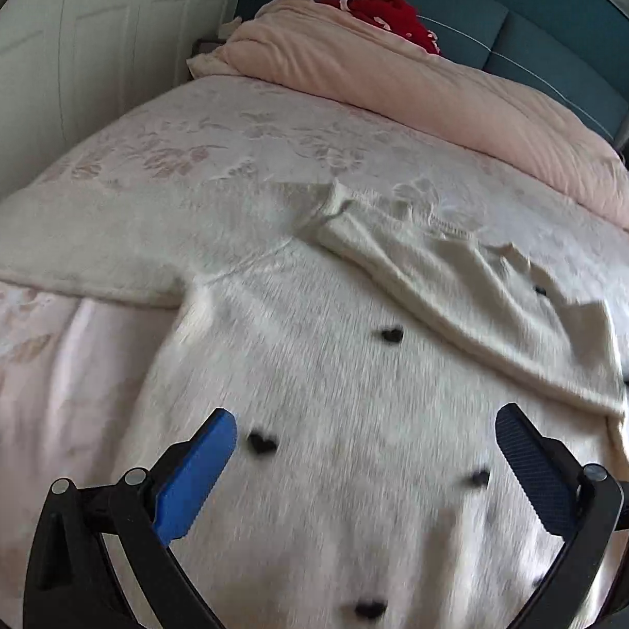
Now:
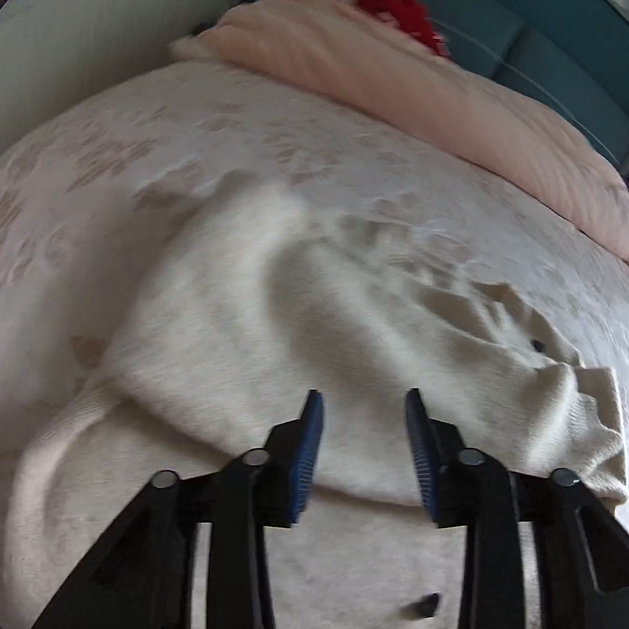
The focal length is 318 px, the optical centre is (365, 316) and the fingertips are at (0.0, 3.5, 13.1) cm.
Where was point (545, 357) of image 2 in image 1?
[545, 300]
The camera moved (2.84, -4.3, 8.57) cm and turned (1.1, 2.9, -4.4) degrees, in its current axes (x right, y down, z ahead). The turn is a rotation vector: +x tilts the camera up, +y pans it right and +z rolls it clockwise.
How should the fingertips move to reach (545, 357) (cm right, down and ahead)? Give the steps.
In image 1: (545, 300)
Lens distortion: too large to triangulate
Depth ≈ 30.0 cm
Right of the camera ≈ 19.3 cm
Down from the camera ≈ 4.4 cm
From the fingertips = (right, down, depth) - fingertips = (19.3, 4.4, 30.0) - (0.0, 3.5, 13.1) = (19.3, 0.9, 16.9) cm
Between the fingers? no
